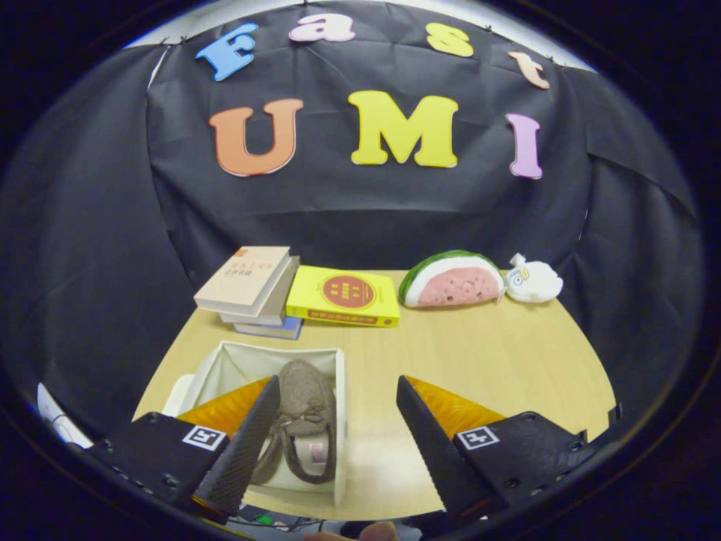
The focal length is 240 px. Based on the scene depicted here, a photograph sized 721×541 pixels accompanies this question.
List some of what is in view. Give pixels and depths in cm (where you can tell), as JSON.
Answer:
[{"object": "white fabric storage box", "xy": [341, 391]}, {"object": "yellow book", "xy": [345, 295], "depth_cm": 57.3}, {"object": "table", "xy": [497, 361], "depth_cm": 44.6}, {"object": "small white plush", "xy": [534, 279], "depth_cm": 58.4}, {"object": "grey-brown furry shoe", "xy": [304, 421], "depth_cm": 24.9}, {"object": "watermelon-slice plush", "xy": [453, 279], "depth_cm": 58.1}]

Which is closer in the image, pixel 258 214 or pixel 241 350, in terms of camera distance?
pixel 241 350

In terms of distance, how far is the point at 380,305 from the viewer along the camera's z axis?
565 mm

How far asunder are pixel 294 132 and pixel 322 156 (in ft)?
0.45

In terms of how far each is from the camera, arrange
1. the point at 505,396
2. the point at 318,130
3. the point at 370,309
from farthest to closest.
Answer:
the point at 318,130
the point at 370,309
the point at 505,396

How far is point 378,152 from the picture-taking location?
0.68 m

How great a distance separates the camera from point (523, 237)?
84.2 cm

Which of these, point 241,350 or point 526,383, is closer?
point 241,350

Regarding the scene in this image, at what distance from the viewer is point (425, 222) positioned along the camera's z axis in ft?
2.65

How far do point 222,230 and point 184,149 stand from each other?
418 mm

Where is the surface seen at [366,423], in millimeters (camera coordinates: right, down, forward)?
(15, 295, 330)

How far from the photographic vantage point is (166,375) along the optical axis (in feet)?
1.19

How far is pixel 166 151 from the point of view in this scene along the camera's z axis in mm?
580

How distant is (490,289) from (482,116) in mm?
684

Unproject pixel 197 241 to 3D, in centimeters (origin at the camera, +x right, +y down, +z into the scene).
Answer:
(-63.6, -13.4, 79.1)

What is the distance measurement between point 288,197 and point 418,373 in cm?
69.7

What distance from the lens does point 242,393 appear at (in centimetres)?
10.9

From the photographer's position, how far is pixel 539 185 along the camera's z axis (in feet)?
2.36
